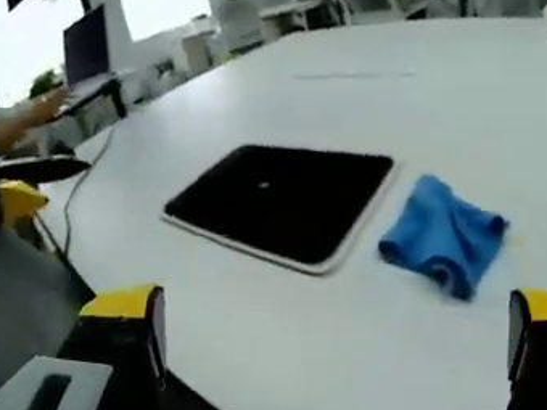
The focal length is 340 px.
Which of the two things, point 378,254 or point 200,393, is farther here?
point 378,254

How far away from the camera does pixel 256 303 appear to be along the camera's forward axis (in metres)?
0.248

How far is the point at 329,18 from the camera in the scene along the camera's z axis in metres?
3.906

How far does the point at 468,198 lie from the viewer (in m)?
0.258

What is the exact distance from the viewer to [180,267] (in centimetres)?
30.5

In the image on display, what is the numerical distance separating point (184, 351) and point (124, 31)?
5.366m

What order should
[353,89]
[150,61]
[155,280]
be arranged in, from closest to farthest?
[155,280] → [353,89] → [150,61]

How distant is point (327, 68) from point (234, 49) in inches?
121.94

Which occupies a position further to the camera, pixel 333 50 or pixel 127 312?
pixel 333 50

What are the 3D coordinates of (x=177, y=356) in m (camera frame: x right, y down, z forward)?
(-0.072, 0.112, 0.225)

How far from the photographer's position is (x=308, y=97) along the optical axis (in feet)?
1.910

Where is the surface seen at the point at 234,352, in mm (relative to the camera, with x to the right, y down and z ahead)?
(-29, 102, 216)

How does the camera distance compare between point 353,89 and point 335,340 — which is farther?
point 353,89

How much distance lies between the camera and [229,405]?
0.604 ft

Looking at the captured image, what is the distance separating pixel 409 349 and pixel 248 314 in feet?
0.376

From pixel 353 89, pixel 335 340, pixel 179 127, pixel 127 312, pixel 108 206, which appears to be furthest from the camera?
pixel 179 127

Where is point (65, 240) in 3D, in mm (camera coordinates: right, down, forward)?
(-288, 62, 407)

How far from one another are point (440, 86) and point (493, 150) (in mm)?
222

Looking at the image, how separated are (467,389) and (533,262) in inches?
4.12

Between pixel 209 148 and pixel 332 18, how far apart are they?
164.54 inches

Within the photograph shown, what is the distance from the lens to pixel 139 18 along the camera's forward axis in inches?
173.05

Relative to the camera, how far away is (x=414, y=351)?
176 mm

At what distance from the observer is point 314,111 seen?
1.693ft
